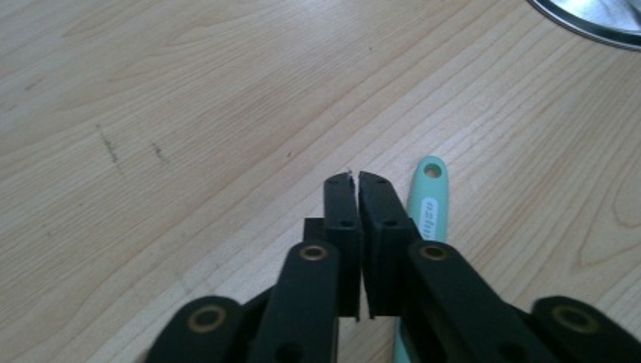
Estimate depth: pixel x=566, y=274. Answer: Depth: 13.5 centimetres.
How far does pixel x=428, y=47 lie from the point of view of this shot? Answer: 18.7 centimetres, roughly.
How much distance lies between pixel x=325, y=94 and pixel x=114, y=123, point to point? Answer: I get 11.9 centimetres.
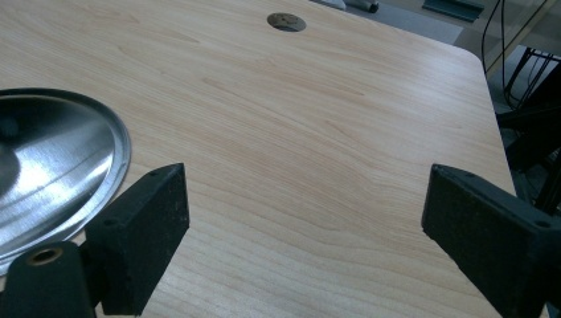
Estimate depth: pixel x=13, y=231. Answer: Depth: 14.9 centimetres.
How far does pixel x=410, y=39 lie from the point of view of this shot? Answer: 37.6 centimetres, roughly.
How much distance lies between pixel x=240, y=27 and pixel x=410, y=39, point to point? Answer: I get 22.3 centimetres.
